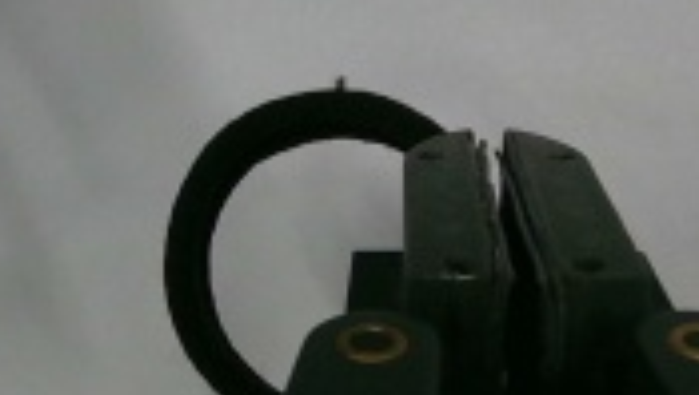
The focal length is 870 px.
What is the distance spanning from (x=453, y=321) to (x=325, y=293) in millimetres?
66

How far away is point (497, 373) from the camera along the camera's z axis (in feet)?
0.253

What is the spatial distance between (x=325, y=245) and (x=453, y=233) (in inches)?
2.51

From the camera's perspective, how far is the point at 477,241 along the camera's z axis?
0.264 feet

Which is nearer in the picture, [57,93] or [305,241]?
[305,241]

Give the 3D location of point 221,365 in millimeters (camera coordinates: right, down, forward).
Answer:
(-15, 20, 108)

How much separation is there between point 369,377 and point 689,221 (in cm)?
8.5

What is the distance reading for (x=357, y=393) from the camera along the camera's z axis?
0.213 feet

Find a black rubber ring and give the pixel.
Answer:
[213,209]

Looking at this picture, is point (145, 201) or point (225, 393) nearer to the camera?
point (225, 393)

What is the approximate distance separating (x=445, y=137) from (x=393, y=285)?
0.075 ft

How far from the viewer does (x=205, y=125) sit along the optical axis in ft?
0.517

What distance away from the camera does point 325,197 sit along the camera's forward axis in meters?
0.147

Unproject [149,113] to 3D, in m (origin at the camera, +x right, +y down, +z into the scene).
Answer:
(-0.036, -0.015, 0.161)

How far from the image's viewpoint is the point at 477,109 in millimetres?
149

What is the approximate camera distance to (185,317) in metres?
0.106

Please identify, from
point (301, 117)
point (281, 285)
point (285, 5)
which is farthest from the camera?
point (285, 5)

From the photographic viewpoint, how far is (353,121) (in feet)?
0.354
